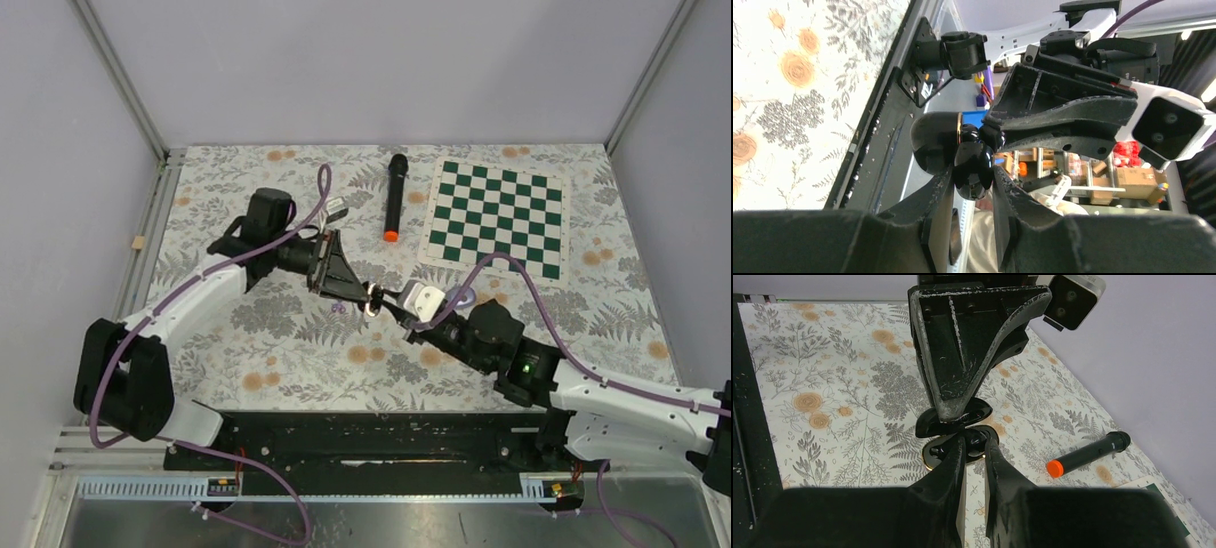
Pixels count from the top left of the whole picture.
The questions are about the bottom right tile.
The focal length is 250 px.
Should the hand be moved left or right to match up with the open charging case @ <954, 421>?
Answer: left
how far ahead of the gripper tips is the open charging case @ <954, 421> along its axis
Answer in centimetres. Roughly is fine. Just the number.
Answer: 1
